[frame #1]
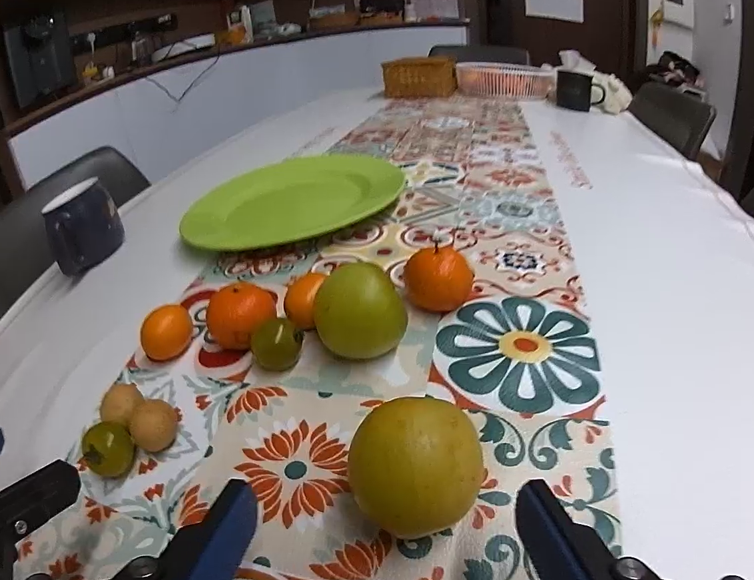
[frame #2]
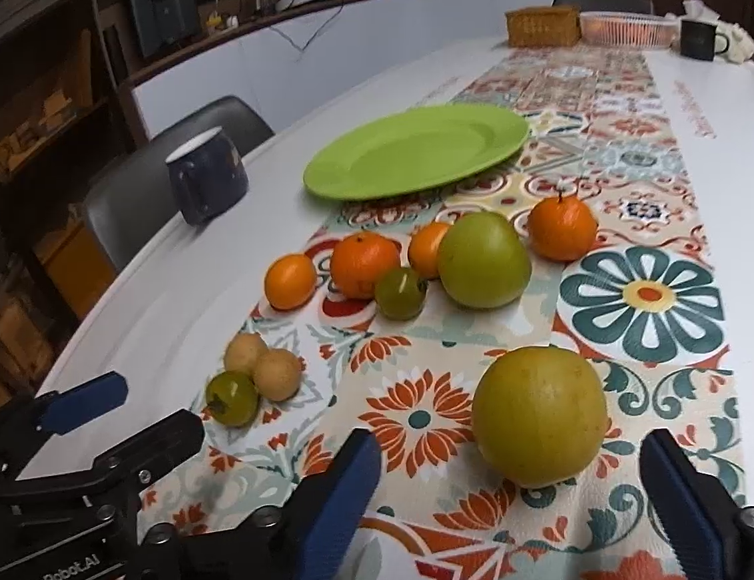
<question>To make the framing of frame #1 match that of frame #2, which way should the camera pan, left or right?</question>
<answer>left</answer>
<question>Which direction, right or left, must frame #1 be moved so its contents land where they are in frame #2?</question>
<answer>right</answer>
